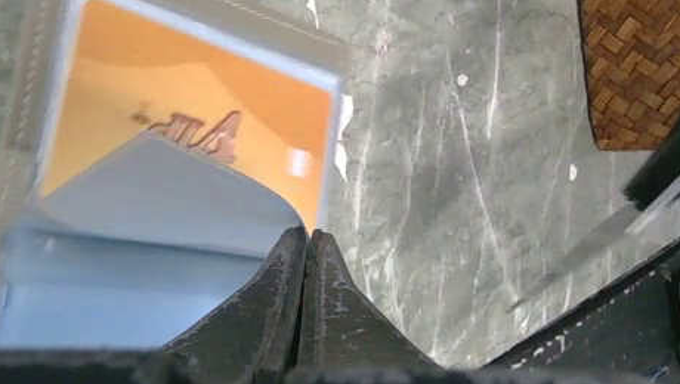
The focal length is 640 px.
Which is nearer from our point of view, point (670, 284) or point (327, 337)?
point (327, 337)

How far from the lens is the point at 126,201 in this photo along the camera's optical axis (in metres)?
0.188

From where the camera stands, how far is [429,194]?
283 millimetres

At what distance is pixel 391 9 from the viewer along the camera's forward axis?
0.892 feet

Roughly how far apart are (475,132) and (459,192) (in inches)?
1.27

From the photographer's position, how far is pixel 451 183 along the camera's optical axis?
29.3cm

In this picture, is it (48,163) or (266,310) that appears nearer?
(266,310)

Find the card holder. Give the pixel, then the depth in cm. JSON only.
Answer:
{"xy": [157, 208], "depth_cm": 19.4}

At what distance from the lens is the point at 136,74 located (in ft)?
0.644

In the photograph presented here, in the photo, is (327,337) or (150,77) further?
(150,77)

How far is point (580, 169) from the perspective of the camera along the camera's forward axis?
0.370 meters

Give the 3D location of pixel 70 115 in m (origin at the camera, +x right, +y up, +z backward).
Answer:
(-0.078, 0.022, -0.182)

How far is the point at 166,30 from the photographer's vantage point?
20.3 centimetres

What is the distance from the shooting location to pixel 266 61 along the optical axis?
22.8 cm

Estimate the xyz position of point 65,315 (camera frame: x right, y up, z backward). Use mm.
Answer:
(-75, -34, -175)

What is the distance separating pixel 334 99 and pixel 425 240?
76mm

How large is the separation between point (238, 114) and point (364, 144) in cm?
5.9

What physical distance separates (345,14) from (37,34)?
12.0cm
